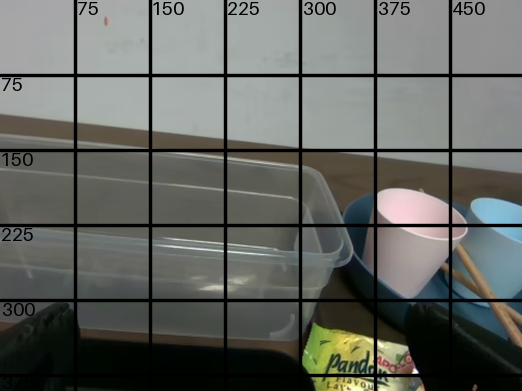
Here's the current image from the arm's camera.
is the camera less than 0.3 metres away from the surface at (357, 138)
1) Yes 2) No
2

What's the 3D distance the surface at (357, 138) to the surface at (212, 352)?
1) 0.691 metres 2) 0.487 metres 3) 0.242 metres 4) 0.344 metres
2

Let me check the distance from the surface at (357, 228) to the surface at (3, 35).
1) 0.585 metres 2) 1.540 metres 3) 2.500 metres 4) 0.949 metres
1

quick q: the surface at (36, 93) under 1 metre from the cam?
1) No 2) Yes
2

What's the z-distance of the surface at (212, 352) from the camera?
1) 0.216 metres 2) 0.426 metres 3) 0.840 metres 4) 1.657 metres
1

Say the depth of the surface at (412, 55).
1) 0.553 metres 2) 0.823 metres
1

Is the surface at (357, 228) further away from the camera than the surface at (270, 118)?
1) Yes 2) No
2

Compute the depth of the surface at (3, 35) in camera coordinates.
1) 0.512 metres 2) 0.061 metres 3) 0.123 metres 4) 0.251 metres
1

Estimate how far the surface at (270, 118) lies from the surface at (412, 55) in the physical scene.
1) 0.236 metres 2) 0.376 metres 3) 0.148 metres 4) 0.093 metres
1

